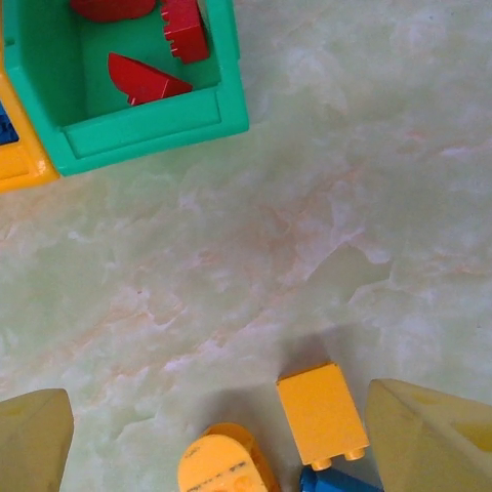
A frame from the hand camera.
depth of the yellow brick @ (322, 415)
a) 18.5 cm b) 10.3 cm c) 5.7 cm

a

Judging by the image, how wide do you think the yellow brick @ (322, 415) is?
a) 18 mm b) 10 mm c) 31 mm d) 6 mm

c

